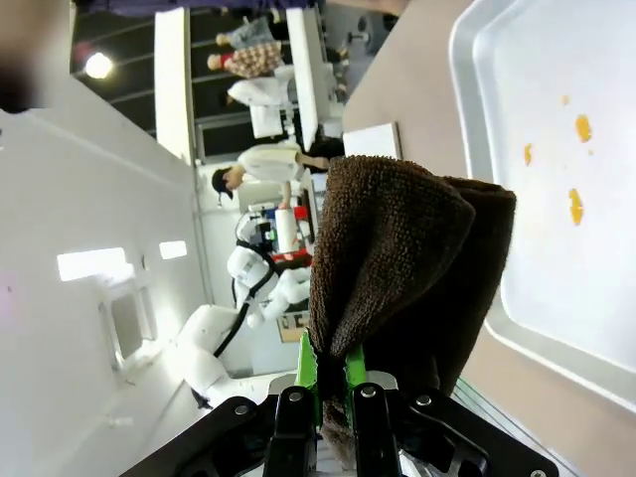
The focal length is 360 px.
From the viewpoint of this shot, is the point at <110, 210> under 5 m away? yes
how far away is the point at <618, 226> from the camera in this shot 0.20 m
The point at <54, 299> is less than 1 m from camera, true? no
